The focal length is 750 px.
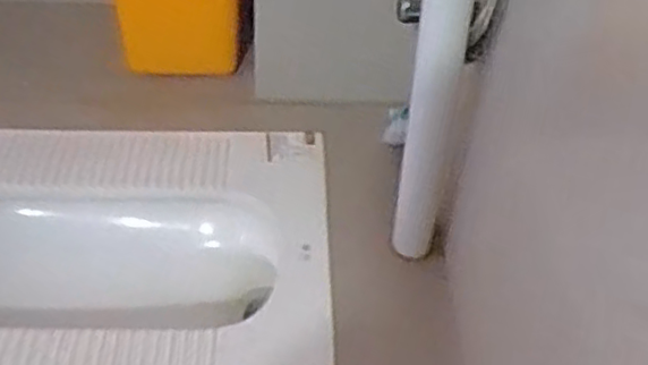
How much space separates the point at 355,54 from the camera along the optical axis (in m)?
1.20

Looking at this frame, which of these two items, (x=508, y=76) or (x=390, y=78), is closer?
(x=508, y=76)

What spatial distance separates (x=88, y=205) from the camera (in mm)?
1122

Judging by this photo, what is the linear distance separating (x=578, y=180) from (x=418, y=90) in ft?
0.62

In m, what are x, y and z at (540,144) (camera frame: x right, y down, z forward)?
(0.224, -0.040, 0.774)

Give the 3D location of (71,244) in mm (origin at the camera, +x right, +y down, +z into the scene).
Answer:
(-378, 92, 1124)

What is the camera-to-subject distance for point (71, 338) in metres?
0.90

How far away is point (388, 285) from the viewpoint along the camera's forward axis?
94.9 cm

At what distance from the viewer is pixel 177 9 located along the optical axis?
1.19 meters

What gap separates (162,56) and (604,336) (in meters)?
0.85

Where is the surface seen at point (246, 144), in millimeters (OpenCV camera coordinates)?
(-118, -58, 1133)

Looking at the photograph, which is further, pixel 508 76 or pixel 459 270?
pixel 459 270

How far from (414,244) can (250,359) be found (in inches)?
9.84

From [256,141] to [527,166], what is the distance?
1.518 feet

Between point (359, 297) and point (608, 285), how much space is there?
1.015ft

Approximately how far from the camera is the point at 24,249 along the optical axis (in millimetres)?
1096

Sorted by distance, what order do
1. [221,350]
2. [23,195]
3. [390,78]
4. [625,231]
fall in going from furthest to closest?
[390,78]
[23,195]
[221,350]
[625,231]

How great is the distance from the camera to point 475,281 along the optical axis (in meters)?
0.88

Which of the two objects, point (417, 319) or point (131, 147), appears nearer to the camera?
point (417, 319)

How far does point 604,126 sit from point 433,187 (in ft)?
0.80

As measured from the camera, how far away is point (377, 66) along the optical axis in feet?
3.99

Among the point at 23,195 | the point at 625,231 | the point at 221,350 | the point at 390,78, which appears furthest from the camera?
the point at 390,78

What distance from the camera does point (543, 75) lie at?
72.9 cm
